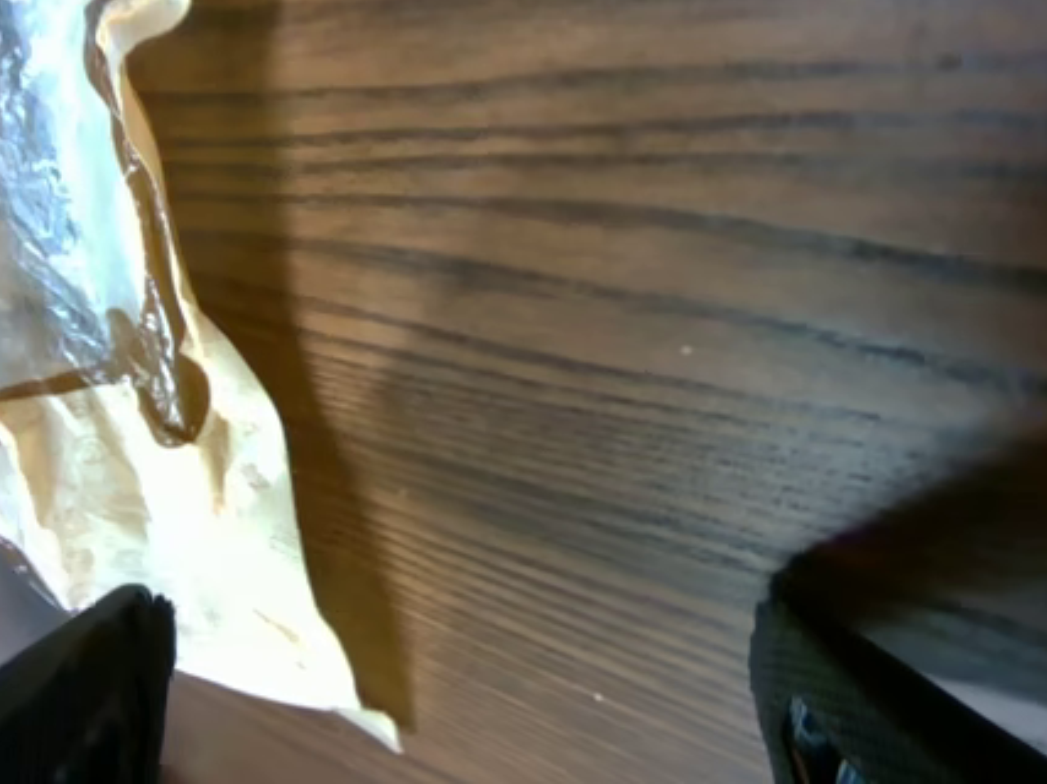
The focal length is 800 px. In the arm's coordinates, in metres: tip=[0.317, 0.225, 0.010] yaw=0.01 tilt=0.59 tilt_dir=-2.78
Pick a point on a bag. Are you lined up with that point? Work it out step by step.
Bag: at (72, 270)
Where the gripper would land: (558, 523)
Gap right in the image ≈ -0.080 m
Gap up in the image ≈ 0.022 m
Image right, in the arm's axes = (cos(yaw), sin(yaw)) = (cos(0.01), sin(0.01)) = (1.000, 0.010)
Image up, in the arm's axes = (-sin(yaw), cos(yaw)) = (-0.010, 1.000)
Move = gap right * image right + gap up * image up = -0.080 * (1.000, 0.010) + 0.022 * (-0.010, 1.000) = (-0.080, 0.021) m
Target = tip + move = (0.317, 0.225) + (-0.080, 0.021) = (0.237, 0.246) m
Distance to move = sqrt((-0.080)^2 + 0.021^2) = 0.083 m
Lined up (within 0.02 m)? 0.083 >= 0.02, so no
